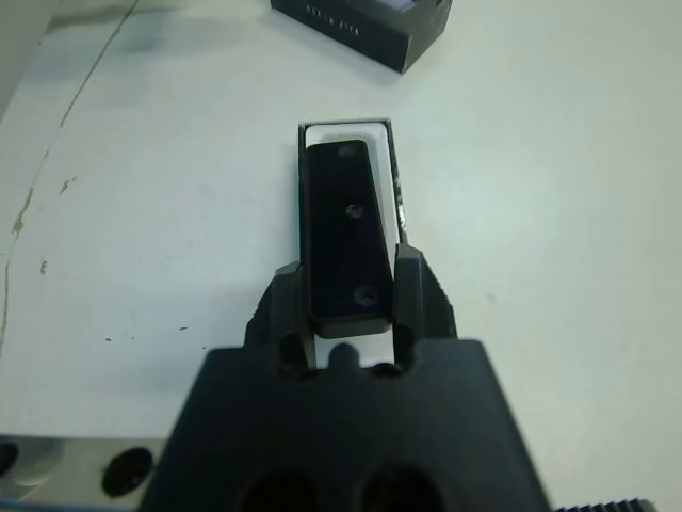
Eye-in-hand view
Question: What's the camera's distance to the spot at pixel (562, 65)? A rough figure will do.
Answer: Approx. 200 mm.

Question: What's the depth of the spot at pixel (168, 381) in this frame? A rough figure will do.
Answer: Approx. 144 mm.

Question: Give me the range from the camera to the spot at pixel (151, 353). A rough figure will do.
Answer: Approx. 148 mm.

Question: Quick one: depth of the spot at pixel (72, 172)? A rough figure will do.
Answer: Approx. 178 mm.

